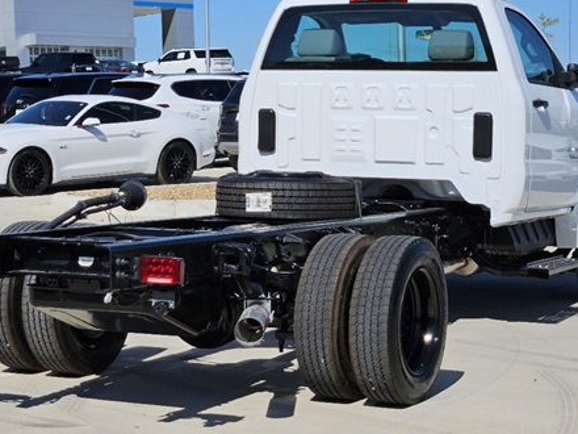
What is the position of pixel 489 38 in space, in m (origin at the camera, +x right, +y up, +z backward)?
(1.34, 1.19, -8.90)

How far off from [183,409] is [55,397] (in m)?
0.77

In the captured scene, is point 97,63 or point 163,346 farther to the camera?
point 97,63

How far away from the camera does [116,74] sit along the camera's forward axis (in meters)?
28.4

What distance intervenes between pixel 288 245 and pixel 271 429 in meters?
1.07

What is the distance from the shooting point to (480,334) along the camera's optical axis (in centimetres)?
929

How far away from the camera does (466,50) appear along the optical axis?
8.87 m

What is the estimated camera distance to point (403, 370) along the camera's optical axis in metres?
6.99

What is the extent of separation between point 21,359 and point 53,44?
66824mm

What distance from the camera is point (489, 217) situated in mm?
9356

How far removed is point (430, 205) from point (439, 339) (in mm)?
1869

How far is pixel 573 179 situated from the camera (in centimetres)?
987

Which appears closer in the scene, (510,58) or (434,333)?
(434,333)

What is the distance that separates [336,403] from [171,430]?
3.24ft

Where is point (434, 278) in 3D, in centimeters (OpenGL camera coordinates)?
(81, -34, -744)

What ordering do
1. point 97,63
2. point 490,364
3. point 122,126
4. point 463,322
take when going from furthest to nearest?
point 97,63, point 122,126, point 463,322, point 490,364

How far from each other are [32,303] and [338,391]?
5.46ft

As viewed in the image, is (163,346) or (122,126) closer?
(163,346)

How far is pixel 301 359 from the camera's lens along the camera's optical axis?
693cm

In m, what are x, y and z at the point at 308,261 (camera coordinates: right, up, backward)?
(0.10, -0.23, -7.00)

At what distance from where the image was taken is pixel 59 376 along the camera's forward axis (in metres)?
7.89

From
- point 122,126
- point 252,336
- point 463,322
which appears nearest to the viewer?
point 252,336

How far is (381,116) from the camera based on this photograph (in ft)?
29.7
